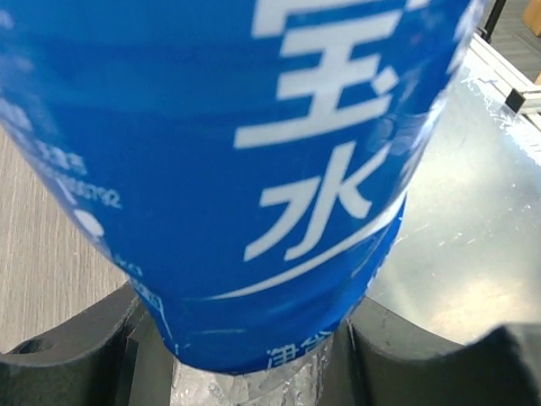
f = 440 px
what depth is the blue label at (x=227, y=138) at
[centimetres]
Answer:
4.9 centimetres
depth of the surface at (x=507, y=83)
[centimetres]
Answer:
76.2 centimetres
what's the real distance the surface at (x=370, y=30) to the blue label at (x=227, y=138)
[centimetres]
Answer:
1.9 centimetres
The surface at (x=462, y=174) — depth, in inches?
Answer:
23.0 inches
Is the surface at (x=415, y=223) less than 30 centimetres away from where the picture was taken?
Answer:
nope
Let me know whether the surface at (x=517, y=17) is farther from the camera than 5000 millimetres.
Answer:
nope
